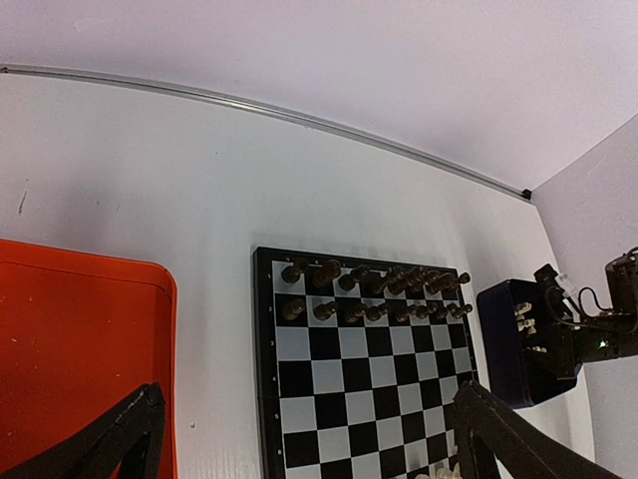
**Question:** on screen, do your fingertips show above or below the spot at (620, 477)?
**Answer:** Above

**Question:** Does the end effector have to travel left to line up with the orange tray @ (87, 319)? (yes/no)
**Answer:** Yes

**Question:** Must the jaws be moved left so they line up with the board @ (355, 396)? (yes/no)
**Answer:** No

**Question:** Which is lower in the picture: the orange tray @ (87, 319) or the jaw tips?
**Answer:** The jaw tips

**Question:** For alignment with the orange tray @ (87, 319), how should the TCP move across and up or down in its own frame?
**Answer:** 18.6 cm left; 7.9 cm down

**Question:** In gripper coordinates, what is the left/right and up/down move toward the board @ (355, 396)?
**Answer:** 4.3 cm right; 17.7 cm down

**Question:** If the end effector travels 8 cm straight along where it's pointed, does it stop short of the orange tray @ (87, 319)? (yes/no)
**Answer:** Yes

